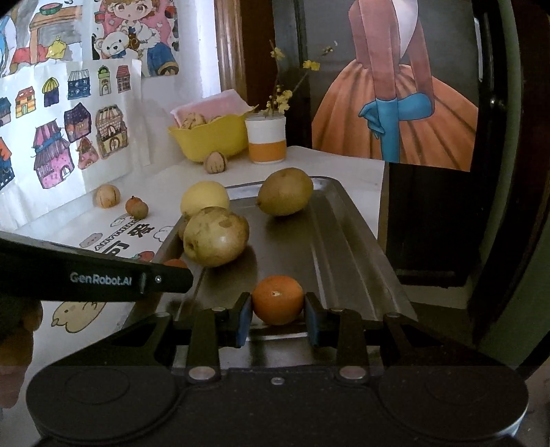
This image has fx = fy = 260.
farthest of the spot at pixel 314,208 and the spot at pixel 429,233: The spot at pixel 429,233
farthest of the spot at pixel 322,38 and the spot at pixel 130,143: The spot at pixel 322,38
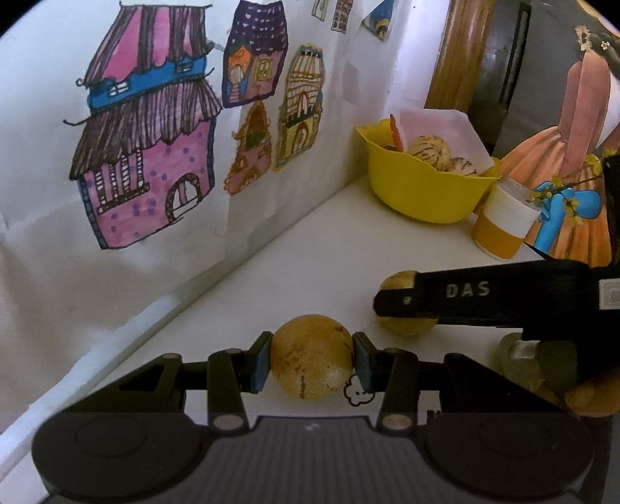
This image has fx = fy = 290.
farthest of the spot at pixel 365,225 and the spot at pixel 514,353: The spot at pixel 365,225
farthest of the spot at pixel 317,57 and the spot at pixel 507,245: The spot at pixel 507,245
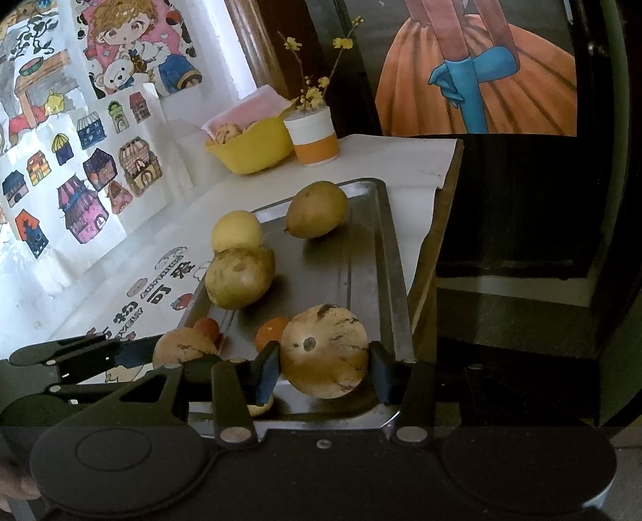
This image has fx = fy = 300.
farthest of the spot at pixel 322,486 and the spot at pixel 346,283: The spot at pixel 346,283
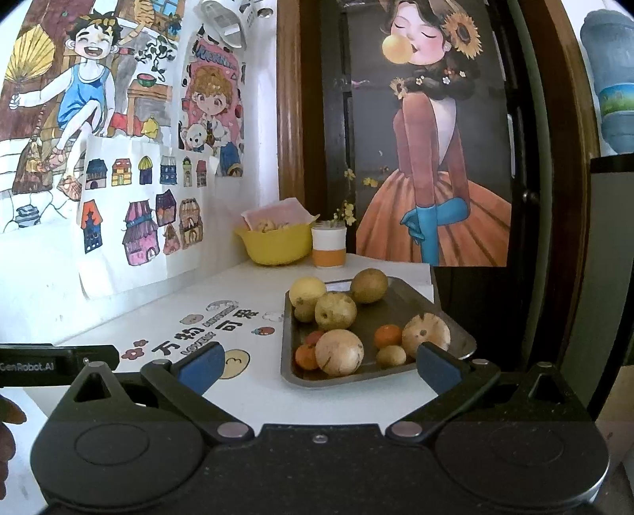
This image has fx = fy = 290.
farthest of the spot at pixel 291,56 and the spot at pixel 423,329: The spot at pixel 291,56
